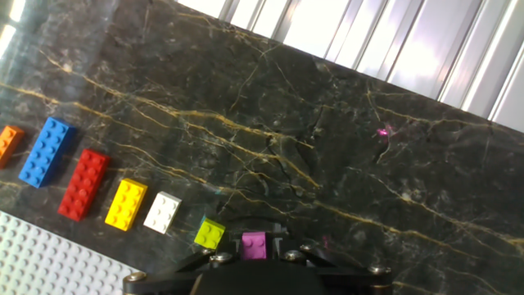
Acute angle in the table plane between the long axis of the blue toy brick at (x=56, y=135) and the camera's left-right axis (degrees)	62°
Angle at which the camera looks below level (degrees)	89°
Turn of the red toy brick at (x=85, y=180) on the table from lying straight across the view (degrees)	67°
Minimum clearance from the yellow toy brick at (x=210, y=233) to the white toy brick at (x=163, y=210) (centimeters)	2 cm
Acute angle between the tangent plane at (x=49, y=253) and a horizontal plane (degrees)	1°
